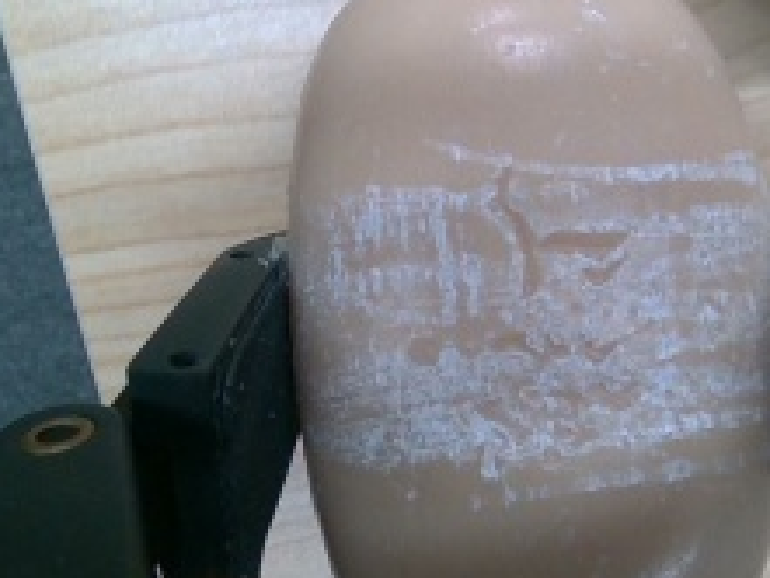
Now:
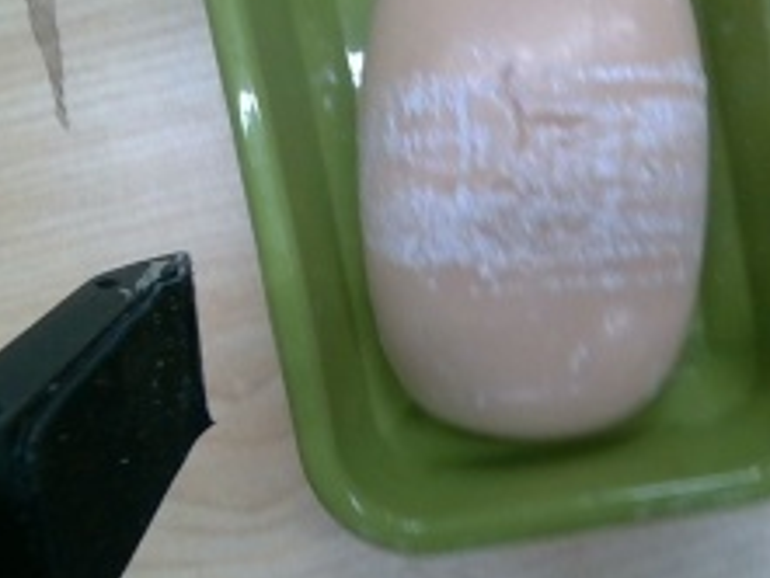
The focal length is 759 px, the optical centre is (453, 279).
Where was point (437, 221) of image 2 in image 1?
moved
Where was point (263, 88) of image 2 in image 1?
out of view
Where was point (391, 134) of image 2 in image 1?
moved
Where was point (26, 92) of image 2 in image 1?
out of view
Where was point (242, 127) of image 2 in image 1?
out of view
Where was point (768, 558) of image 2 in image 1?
out of view
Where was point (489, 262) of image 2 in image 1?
moved
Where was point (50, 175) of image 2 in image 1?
out of view
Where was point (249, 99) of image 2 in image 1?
out of view
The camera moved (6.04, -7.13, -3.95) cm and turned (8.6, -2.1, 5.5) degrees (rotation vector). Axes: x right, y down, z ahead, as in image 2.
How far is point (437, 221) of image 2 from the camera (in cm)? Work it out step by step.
Match in image 1: it moved, so can't triangulate
Estimated depth ~ 11.9 cm
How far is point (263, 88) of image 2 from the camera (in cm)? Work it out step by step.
Match in image 1: out of view, so can't triangulate
Estimated depth ~ 12.3 cm
